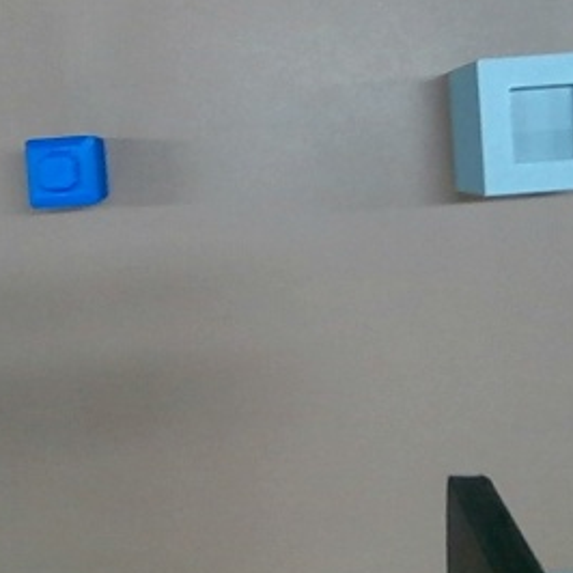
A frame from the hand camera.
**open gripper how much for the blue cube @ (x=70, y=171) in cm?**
5.1 cm

